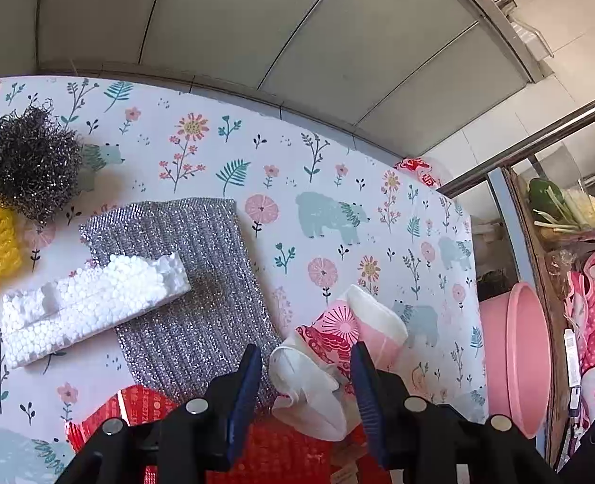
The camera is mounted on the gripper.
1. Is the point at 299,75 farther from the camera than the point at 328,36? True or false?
true
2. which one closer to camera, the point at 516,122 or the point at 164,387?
The point at 164,387 sits closer.
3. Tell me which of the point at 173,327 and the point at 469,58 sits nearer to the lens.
the point at 173,327
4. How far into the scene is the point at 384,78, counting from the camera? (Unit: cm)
82.1 centimeters or so.
